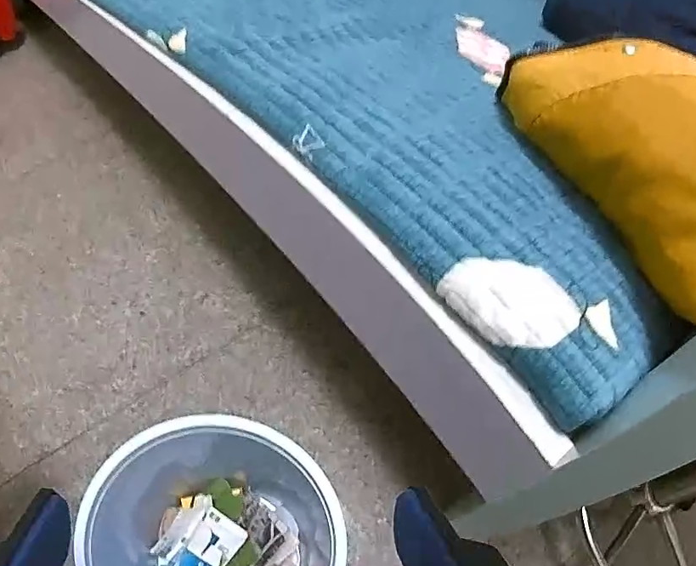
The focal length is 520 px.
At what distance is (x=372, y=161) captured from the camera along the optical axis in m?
0.426

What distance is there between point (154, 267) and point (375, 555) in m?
0.579

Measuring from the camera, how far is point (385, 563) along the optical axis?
64.3 centimetres

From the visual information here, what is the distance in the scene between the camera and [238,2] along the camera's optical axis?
570 mm

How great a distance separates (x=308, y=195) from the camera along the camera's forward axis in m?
0.447

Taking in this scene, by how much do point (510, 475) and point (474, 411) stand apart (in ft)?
0.201

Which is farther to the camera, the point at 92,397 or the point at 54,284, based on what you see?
the point at 54,284

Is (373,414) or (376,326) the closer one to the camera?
(376,326)

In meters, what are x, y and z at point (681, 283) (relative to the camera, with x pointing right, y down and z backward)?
(0.228, -0.009, -0.303)

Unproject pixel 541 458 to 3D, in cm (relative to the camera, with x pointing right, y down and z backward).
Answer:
(14.3, 11.7, -34.3)

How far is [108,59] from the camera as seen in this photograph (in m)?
0.697

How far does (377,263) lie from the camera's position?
16.28 inches

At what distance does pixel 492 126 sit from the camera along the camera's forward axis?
466 millimetres

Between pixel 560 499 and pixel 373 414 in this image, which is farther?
pixel 373 414

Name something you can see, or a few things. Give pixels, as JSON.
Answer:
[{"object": "translucent round bin", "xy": [314, 513]}]

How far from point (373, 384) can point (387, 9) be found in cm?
52.5

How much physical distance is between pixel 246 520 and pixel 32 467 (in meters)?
0.347

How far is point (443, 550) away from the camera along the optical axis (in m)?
0.094
